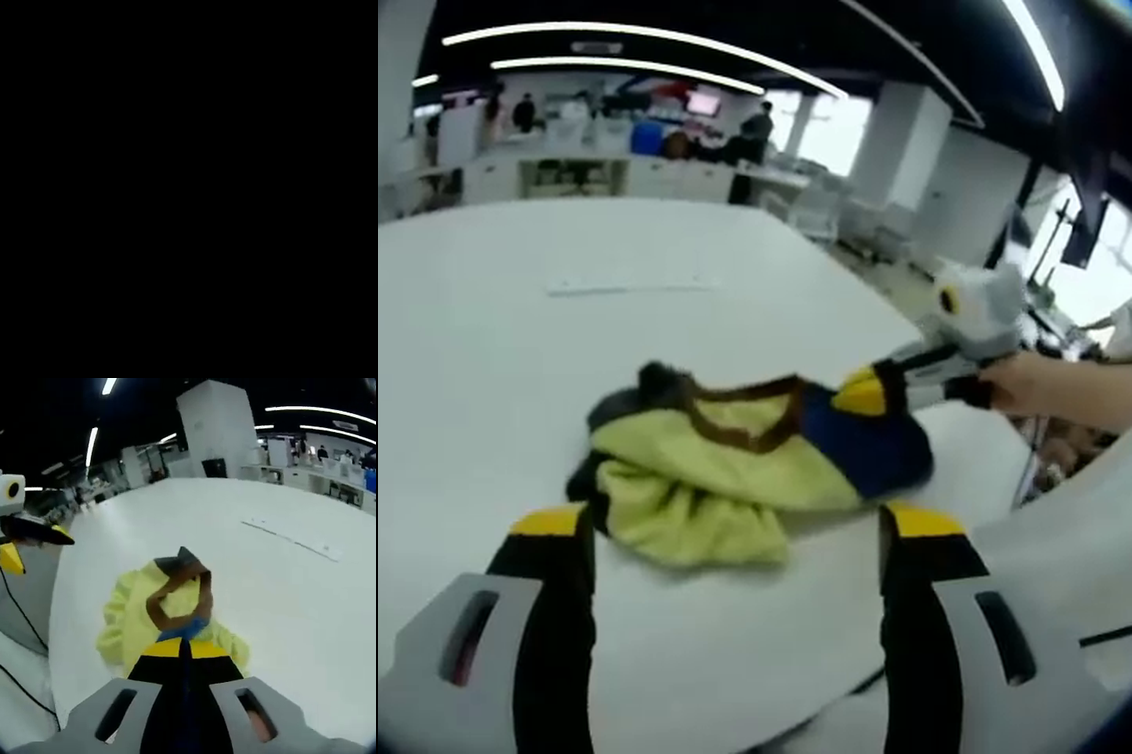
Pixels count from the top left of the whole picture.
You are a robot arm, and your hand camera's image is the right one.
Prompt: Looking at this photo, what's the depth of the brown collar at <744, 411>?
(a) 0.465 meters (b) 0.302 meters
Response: b

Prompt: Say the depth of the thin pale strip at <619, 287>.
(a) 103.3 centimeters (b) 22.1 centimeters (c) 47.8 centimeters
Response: c

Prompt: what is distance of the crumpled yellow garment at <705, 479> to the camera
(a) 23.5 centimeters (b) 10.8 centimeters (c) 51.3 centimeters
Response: a

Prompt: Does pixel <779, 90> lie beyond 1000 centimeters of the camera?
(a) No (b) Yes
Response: a

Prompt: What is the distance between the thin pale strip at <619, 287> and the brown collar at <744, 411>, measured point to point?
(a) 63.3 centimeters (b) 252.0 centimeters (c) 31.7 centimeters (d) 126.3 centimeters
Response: c

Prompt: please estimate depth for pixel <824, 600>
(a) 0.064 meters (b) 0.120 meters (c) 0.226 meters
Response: c

